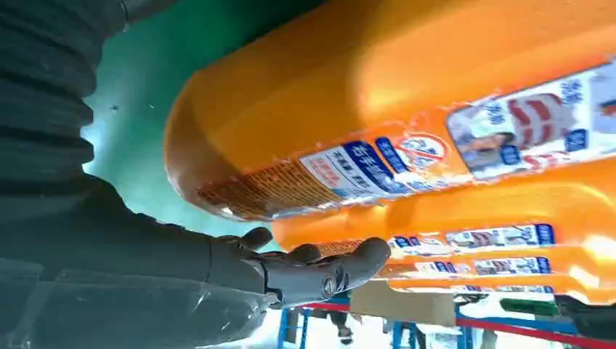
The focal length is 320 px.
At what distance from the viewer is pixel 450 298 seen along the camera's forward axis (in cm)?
74.3

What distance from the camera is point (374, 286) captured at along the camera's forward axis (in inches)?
30.97

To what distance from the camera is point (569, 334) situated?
168.3 cm
